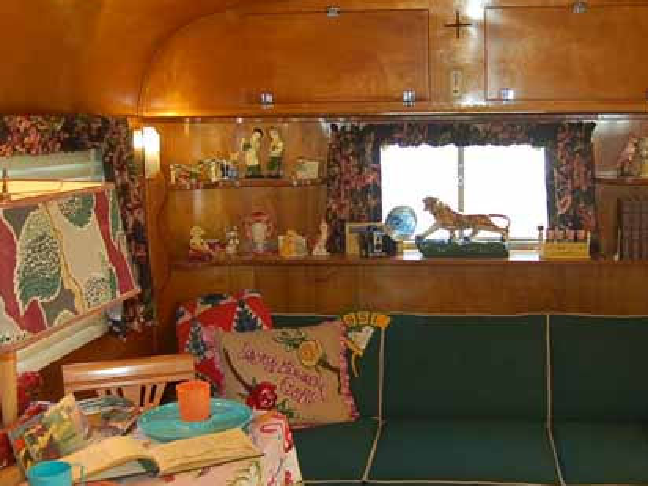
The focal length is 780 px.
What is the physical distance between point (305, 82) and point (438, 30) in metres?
0.66

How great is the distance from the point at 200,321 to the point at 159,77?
1.15m

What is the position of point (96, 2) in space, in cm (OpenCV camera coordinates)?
(-78, -83, 278)

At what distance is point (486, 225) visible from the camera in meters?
3.57

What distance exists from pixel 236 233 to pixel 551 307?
158 cm

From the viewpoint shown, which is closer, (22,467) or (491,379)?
(22,467)

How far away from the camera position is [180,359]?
9.21 ft

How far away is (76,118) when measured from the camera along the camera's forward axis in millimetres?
3060

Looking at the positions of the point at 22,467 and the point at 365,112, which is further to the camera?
the point at 365,112

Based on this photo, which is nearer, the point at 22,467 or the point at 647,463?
the point at 22,467

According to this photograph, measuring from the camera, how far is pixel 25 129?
8.92 feet

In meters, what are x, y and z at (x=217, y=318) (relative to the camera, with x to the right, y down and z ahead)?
(-0.48, 0.35, 3.69)

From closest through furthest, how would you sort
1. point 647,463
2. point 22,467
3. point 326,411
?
point 22,467, point 647,463, point 326,411

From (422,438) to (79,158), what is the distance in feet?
6.03

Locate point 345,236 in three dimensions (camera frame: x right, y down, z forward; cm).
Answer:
(10, -3, 375)

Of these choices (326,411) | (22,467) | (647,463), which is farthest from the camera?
(326,411)

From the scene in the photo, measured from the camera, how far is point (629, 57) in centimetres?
339

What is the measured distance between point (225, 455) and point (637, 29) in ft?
8.73

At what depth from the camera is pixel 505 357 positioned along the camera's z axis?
11.5 feet

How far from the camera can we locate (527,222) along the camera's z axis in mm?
3745

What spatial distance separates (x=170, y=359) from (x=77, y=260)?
1.22 metres

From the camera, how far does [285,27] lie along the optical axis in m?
3.66

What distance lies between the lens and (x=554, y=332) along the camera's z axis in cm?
353
